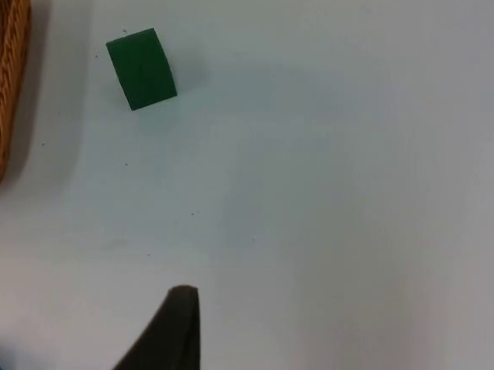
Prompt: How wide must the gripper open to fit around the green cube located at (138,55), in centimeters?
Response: 4.7 cm

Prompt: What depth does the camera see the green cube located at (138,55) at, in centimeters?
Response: 48.3 cm

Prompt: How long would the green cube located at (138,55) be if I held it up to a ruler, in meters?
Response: 0.067 m

